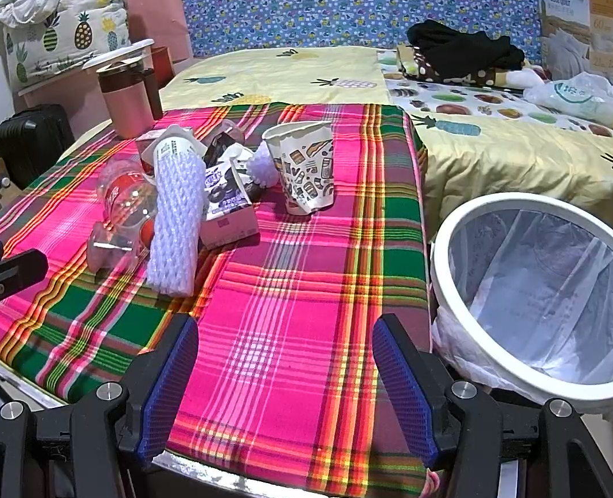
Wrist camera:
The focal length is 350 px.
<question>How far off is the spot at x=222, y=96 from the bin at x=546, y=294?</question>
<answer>94.1 cm</answer>
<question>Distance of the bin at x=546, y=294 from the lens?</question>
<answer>34.3 cm</answer>
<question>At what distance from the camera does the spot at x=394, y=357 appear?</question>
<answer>9.7 cm</answer>
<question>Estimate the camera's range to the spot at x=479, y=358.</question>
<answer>20.2 cm</answer>
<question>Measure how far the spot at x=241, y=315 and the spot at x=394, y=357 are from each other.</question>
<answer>16.3 cm</answer>
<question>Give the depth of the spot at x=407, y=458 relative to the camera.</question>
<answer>16.1 cm</answer>
